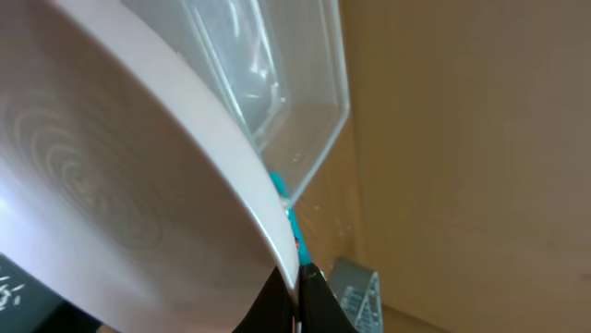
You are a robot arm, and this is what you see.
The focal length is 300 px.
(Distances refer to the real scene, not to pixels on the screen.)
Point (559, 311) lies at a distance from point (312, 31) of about 0.962 meters.
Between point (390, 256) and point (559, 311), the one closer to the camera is point (559, 311).
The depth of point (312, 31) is 0.347 meters.
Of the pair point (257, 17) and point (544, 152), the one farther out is point (544, 152).
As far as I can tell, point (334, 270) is 0.796 meters from the camera.
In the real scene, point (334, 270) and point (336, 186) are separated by 0.252 meters, point to point.
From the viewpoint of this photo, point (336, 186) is 0.692 meters away.
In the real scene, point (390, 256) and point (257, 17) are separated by 0.899 meters, point to point.
